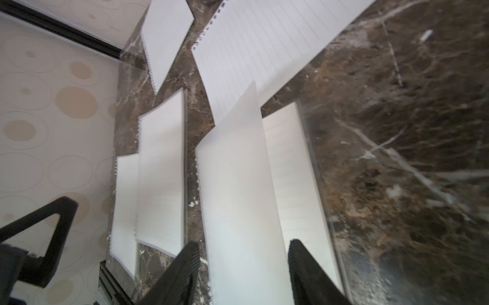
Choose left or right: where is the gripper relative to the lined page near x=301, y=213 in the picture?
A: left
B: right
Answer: A
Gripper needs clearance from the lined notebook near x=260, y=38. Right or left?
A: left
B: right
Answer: A
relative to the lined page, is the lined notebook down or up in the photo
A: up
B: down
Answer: A
